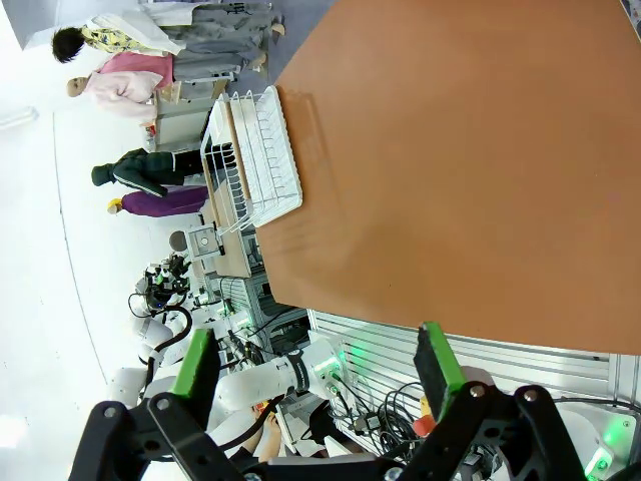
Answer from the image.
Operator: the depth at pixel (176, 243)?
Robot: That's 3.944 m.
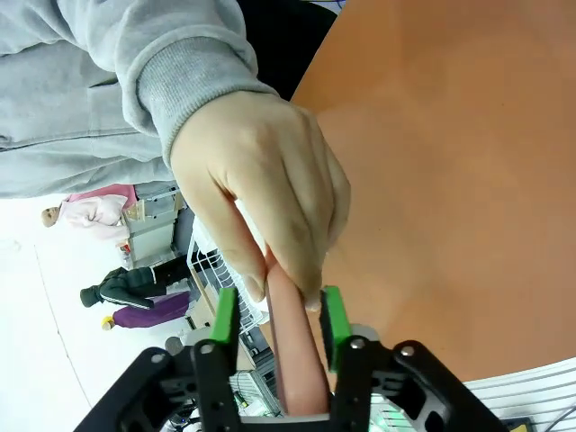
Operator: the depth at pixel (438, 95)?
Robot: That's 0.356 m.
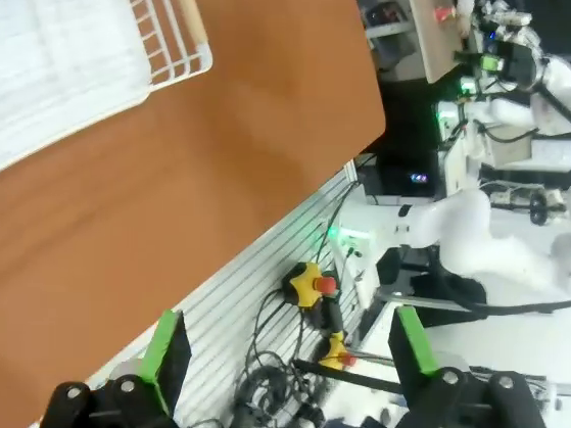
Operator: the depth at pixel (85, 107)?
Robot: That's 0.377 m.
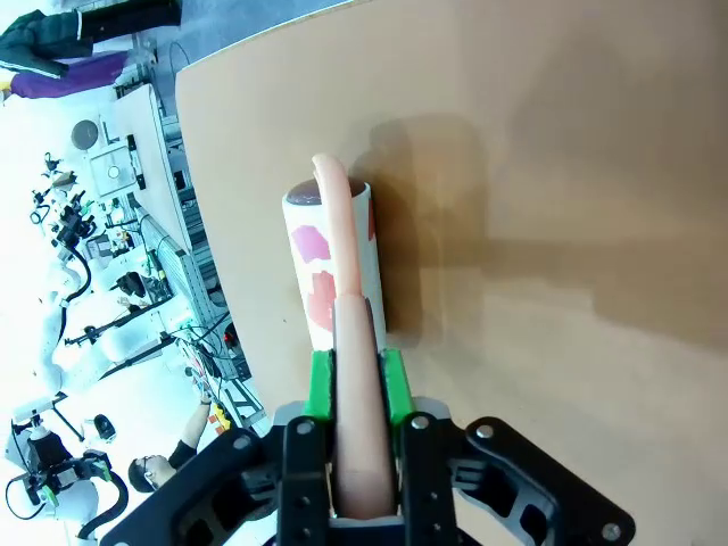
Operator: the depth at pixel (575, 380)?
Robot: That's 0.146 m.
